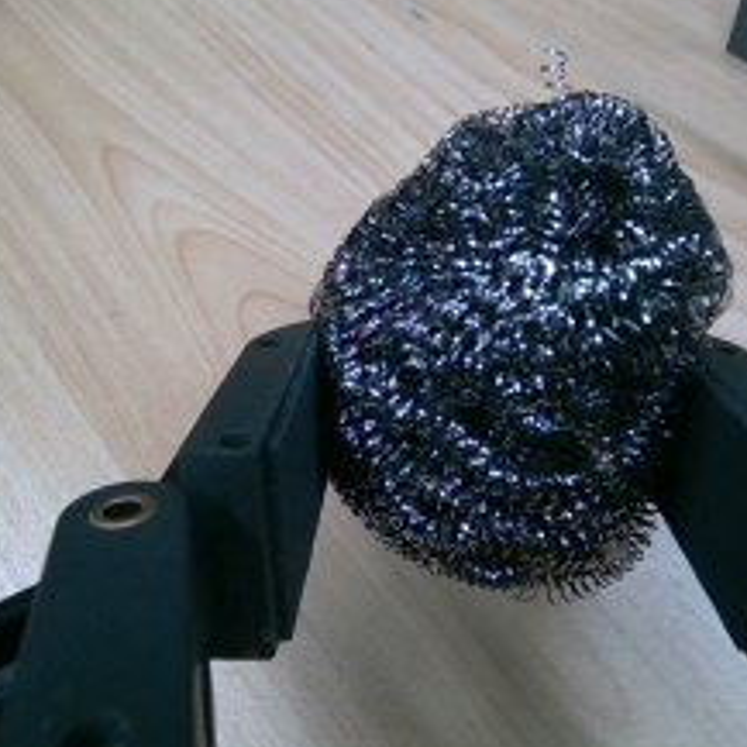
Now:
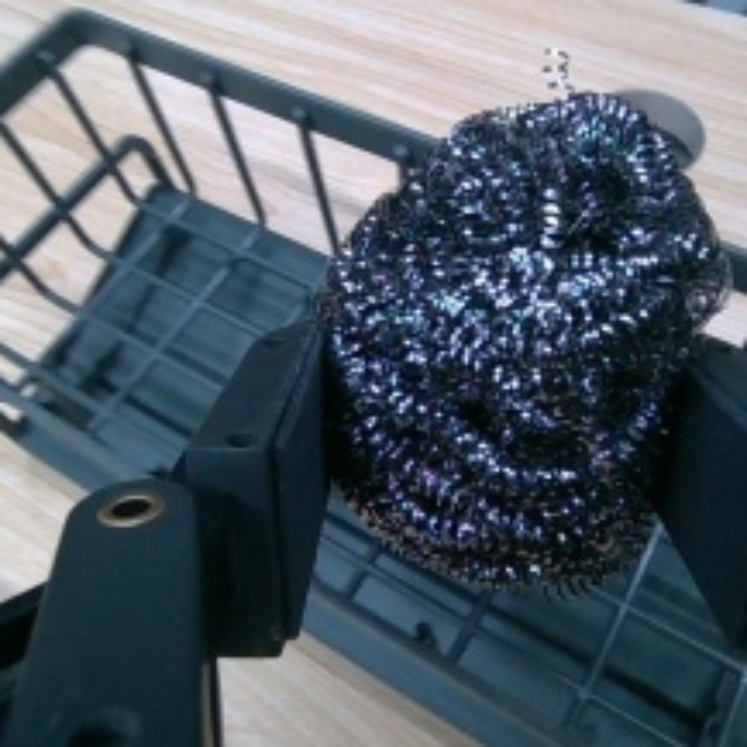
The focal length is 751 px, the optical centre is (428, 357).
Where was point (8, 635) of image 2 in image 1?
on the gripper
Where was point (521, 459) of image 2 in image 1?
moved
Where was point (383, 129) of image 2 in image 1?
out of view
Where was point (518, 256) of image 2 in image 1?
moved
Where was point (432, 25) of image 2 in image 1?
out of view
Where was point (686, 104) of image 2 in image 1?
out of view
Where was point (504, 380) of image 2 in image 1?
moved
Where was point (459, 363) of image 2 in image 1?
moved
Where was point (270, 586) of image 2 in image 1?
on the gripper
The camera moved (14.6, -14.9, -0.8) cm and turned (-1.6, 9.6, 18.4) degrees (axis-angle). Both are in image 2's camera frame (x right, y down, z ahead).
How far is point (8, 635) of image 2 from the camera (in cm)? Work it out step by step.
In image 1: it moves with the camera, so can't triangulate
Depth ~ 6.6 cm
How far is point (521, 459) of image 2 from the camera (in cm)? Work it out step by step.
In image 1: it moved, so can't triangulate
Depth ~ 8.2 cm
